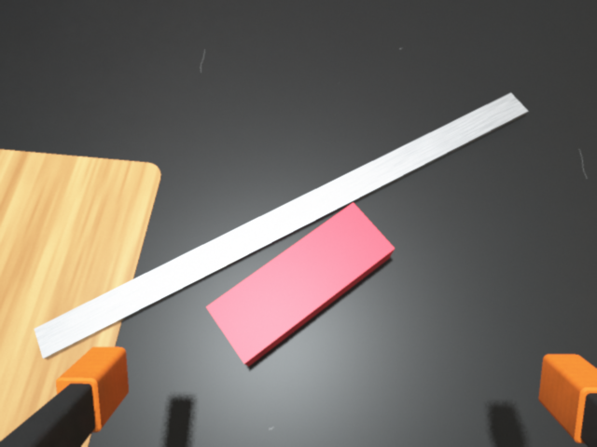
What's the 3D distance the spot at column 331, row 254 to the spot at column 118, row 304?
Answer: 10cm
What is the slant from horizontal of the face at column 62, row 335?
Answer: 0°
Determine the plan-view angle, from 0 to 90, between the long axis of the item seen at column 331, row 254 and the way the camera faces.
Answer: 54°
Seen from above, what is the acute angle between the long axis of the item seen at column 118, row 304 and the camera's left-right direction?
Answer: 29°
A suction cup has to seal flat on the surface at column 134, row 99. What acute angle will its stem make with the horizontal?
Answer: 90°
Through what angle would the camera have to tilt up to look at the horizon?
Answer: 67°
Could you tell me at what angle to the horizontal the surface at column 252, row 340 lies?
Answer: 0°
